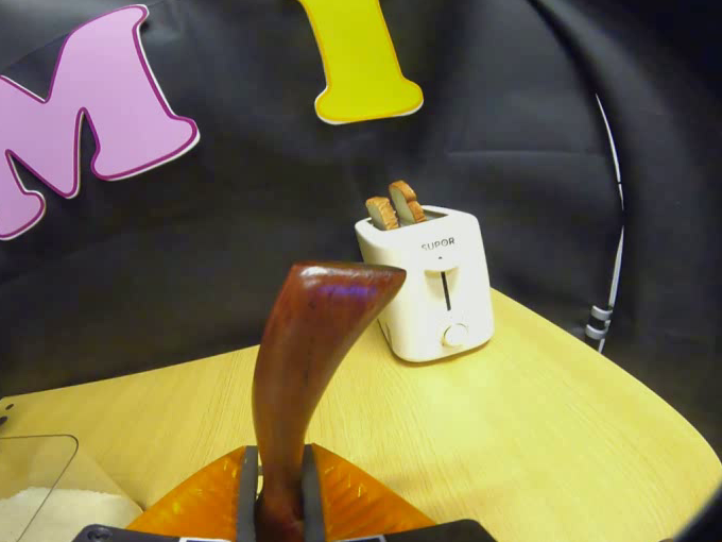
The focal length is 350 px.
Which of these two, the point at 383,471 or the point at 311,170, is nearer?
the point at 383,471

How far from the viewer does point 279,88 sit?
0.375 metres

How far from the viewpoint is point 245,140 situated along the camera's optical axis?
1.283 feet

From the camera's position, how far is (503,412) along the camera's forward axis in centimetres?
27.9

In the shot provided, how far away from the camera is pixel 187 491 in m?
0.078

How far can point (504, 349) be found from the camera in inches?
14.96

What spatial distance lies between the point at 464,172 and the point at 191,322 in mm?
505

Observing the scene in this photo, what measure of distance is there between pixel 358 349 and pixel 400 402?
0.135 m

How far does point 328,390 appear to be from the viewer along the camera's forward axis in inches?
14.50

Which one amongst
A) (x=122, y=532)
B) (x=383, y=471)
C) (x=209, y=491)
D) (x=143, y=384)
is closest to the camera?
(x=122, y=532)

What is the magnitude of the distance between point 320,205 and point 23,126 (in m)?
0.455

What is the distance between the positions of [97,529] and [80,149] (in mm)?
472

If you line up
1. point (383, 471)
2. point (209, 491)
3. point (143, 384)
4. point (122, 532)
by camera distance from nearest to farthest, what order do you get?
point (122, 532) < point (209, 491) < point (383, 471) < point (143, 384)

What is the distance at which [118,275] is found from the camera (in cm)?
40.5

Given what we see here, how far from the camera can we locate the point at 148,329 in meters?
0.462

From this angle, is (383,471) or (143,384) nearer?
(383,471)

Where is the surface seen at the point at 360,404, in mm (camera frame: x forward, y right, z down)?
(335, 6, 157)

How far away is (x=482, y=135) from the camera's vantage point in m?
0.465

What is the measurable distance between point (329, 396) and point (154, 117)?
44.1 cm

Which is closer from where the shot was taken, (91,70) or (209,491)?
(209,491)

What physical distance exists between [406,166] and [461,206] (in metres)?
0.113

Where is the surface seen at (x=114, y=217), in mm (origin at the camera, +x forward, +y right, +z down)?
(366, -324, -93)

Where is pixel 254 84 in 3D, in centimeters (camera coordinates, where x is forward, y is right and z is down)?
(36.2, -11.4, -27.5)
